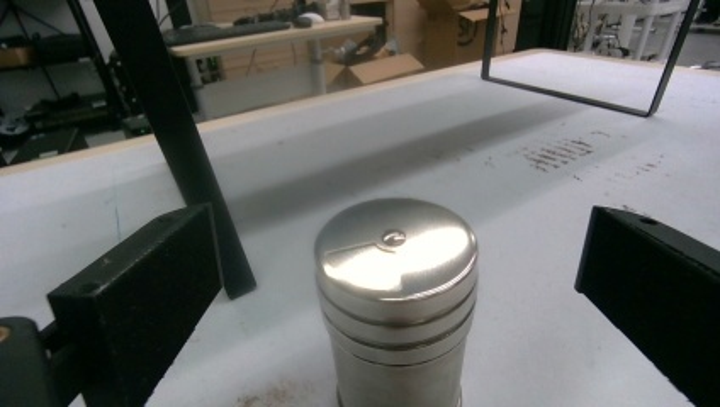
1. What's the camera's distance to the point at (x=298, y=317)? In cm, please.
17.3 cm
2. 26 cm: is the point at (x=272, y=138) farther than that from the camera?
yep
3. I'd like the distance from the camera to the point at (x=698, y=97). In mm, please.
396 mm
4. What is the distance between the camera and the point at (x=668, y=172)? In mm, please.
268 mm
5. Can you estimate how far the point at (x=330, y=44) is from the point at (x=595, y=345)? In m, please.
2.578 m
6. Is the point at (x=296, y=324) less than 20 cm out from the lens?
yep
